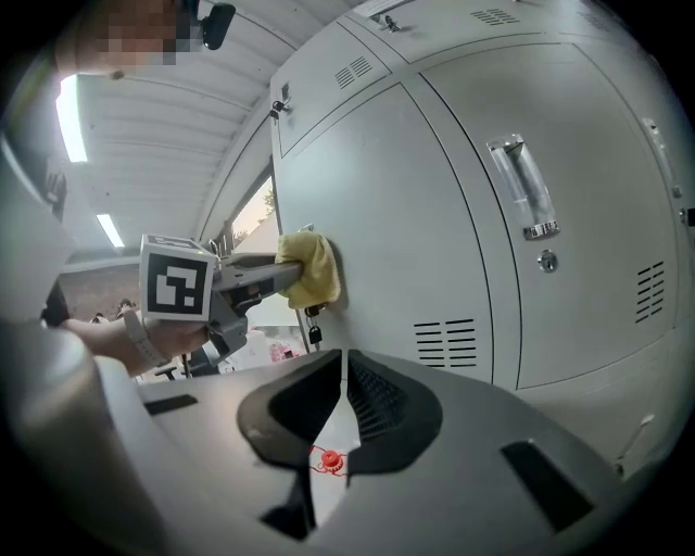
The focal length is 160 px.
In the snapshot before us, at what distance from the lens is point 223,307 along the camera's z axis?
139 millimetres

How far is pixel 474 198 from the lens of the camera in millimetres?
131

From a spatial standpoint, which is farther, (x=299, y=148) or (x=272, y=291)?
(x=299, y=148)

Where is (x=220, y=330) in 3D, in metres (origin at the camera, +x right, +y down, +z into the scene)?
(-0.132, 0.060, 0.142)

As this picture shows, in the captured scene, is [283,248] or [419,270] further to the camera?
[283,248]

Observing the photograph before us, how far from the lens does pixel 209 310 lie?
126 millimetres

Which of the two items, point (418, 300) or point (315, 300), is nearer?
point (418, 300)

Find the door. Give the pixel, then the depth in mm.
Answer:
(436, 217), 156 mm

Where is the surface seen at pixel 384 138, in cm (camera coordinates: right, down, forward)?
(4.9, -17.3, 17.3)

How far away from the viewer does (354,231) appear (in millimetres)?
215

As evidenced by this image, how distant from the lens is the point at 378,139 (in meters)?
0.178

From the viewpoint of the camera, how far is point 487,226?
0.421 feet

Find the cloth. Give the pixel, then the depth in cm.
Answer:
[308, 269], 23.4 cm

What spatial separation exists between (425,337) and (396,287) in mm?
69

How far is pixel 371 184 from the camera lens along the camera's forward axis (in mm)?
193

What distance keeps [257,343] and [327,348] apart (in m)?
1.242

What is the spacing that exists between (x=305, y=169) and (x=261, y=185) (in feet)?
6.613

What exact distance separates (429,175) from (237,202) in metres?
2.743

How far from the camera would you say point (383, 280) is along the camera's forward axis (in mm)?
199
